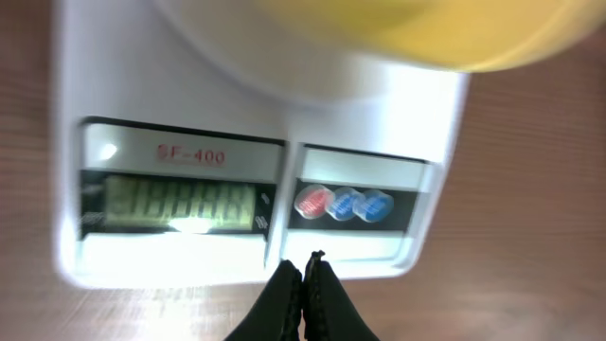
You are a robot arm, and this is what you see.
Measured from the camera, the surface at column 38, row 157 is 0.108 metres away.
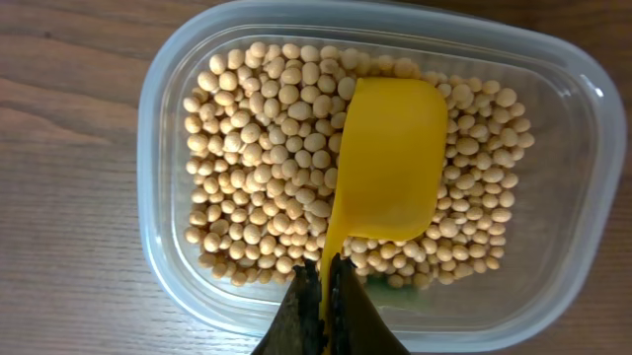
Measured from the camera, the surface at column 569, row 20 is 0.165 metres away.
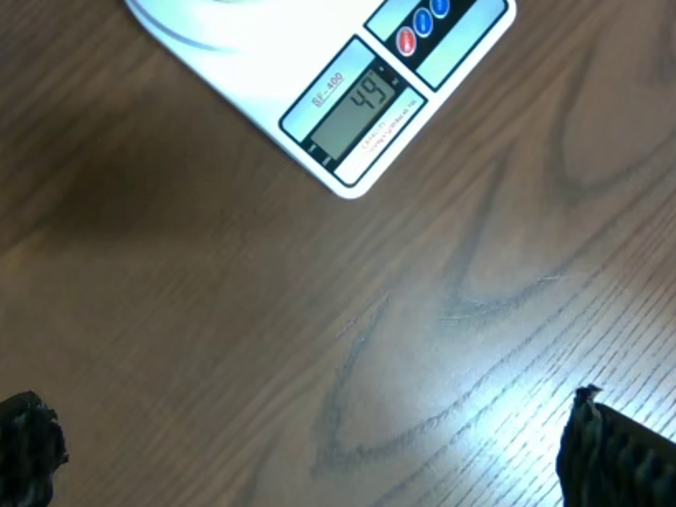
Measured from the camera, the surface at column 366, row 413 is 0.311 metres away.
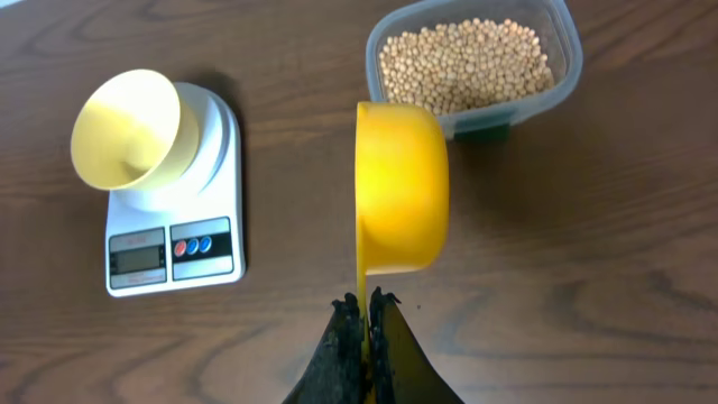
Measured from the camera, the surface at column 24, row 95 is 0.499 metres away.
